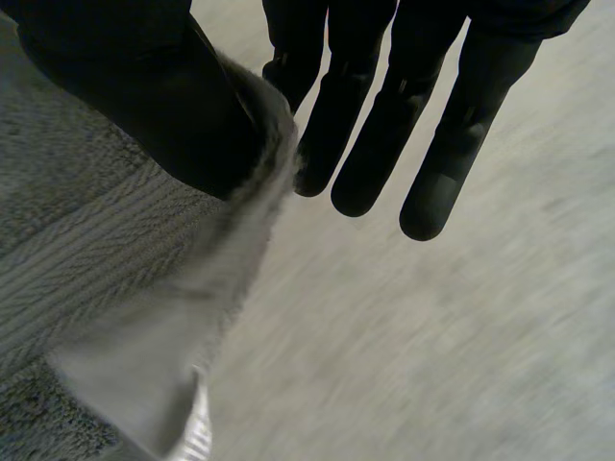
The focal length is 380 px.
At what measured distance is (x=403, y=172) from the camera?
55.3cm

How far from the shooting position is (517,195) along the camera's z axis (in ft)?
1.87

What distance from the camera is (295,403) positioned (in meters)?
0.52

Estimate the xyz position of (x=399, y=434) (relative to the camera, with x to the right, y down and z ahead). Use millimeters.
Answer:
(134, 292, 529)

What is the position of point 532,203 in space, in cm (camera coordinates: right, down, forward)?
(34.8, -3.7, 57.2)

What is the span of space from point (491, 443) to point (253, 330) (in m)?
0.38

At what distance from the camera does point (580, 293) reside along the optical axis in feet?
1.87

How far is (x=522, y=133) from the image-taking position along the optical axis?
1.894ft

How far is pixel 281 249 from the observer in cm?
53.4

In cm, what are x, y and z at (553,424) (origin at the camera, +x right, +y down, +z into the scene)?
(36.7, 29.2, 55.3)

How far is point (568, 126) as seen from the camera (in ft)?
1.92

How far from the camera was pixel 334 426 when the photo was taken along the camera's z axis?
0.52 metres

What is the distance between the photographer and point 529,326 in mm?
559

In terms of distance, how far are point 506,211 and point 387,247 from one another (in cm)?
19.4

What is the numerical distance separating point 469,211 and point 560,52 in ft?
0.96

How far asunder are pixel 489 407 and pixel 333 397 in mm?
230

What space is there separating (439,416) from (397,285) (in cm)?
19.6

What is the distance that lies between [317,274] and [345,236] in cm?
6.6
